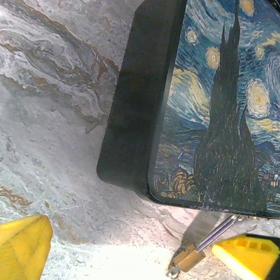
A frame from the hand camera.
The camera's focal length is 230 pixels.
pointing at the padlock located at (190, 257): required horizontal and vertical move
26 mm right and 125 mm down
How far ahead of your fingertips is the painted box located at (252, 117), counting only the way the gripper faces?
98 mm
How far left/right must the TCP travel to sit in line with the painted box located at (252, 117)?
68 mm right
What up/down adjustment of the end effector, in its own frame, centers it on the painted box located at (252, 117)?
12 mm up
